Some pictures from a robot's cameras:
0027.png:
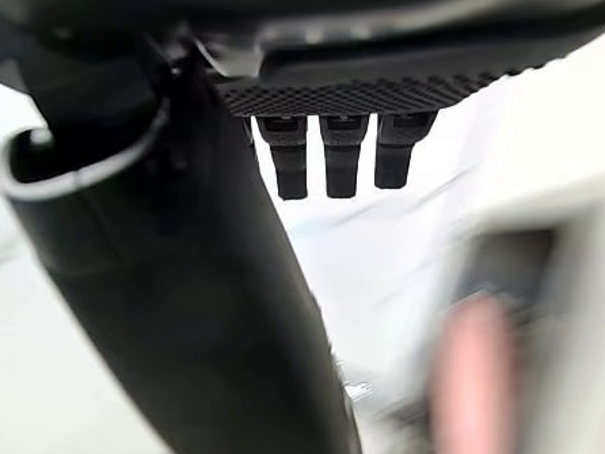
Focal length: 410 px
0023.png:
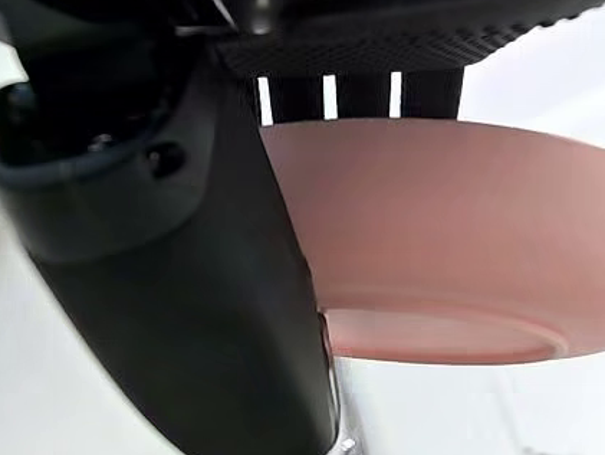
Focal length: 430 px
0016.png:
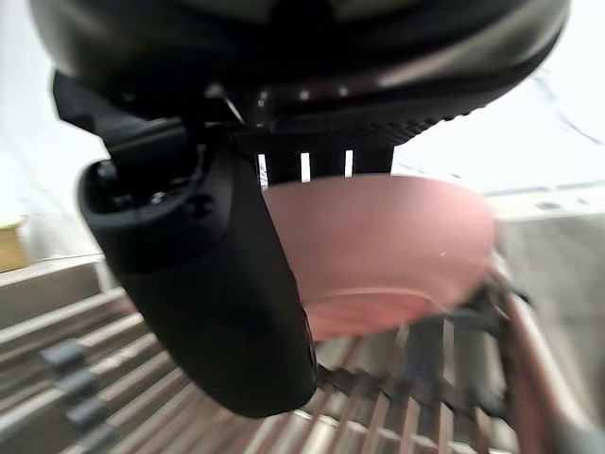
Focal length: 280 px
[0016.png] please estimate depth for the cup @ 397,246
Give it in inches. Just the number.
3.1
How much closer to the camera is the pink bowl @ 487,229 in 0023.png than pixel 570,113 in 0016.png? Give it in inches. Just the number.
7.7
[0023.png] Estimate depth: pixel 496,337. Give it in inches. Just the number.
6.7
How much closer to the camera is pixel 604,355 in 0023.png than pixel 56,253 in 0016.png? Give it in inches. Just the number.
17.0
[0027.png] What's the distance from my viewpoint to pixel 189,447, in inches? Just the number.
2.8
